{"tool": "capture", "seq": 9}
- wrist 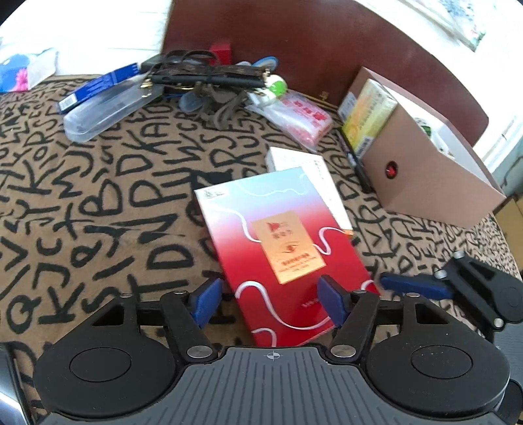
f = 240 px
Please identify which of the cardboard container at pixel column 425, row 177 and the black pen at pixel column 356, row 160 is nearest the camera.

cardboard container

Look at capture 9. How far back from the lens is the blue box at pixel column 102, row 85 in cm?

18.6

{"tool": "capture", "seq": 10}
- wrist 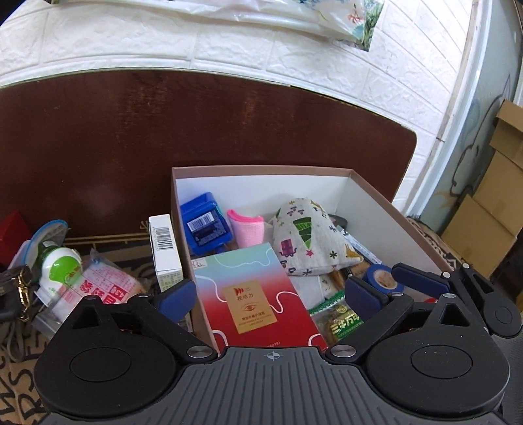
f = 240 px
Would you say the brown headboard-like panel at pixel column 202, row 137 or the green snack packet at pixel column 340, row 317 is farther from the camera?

brown headboard-like panel

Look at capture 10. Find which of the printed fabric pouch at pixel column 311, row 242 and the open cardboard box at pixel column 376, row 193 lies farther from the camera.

open cardboard box

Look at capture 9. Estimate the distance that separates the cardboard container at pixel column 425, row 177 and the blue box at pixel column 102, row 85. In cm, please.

39.5

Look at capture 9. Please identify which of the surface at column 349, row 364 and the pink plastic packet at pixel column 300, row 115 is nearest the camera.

surface at column 349, row 364

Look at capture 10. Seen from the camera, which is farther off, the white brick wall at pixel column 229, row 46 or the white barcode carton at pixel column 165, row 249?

white brick wall

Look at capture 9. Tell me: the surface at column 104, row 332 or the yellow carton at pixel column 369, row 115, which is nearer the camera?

surface at column 104, row 332

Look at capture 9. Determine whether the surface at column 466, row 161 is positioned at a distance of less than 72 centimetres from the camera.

Yes.

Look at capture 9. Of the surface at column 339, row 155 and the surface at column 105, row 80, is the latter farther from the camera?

No.

